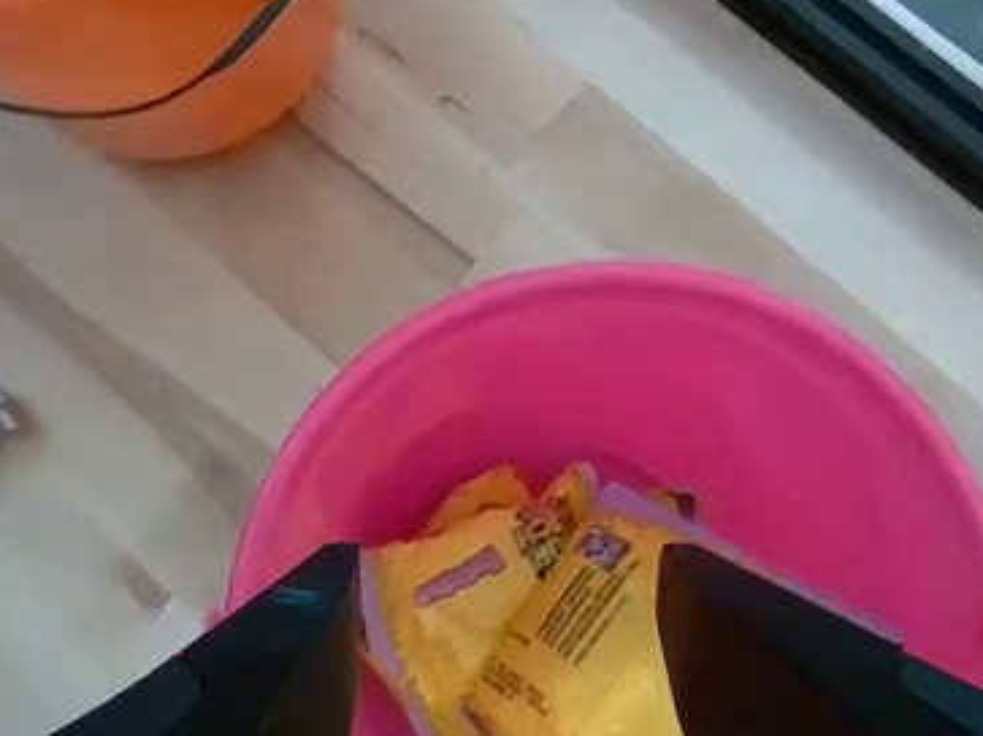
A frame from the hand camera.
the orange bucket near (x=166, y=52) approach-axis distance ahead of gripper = 12 centimeters
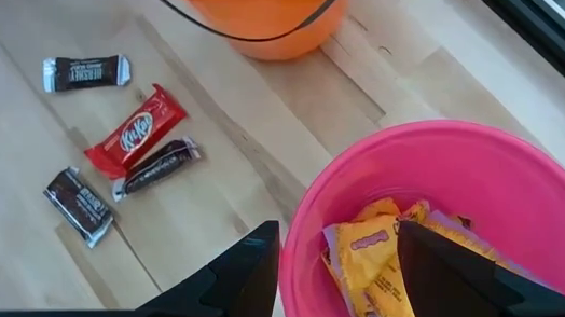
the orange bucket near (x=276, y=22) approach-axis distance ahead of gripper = 12 centimeters
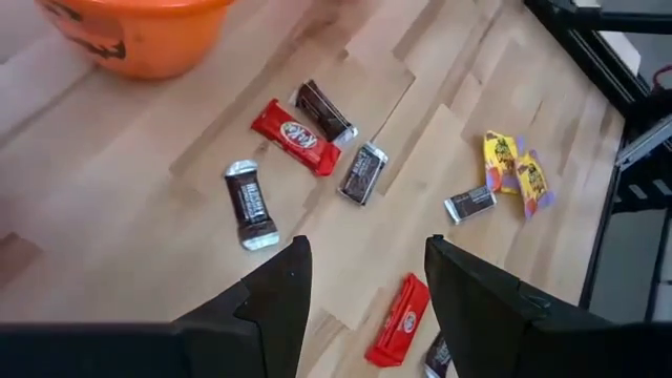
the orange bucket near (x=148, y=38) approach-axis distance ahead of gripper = 12 centimeters
